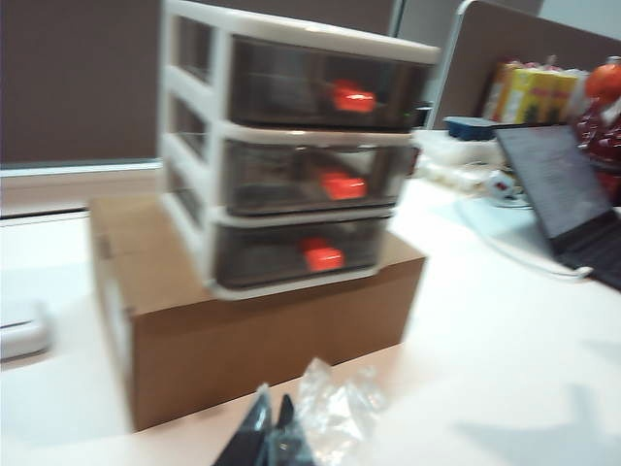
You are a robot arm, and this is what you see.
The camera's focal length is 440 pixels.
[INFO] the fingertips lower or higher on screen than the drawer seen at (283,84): lower
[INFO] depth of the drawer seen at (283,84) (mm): 235
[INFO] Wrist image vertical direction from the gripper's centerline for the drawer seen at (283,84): up
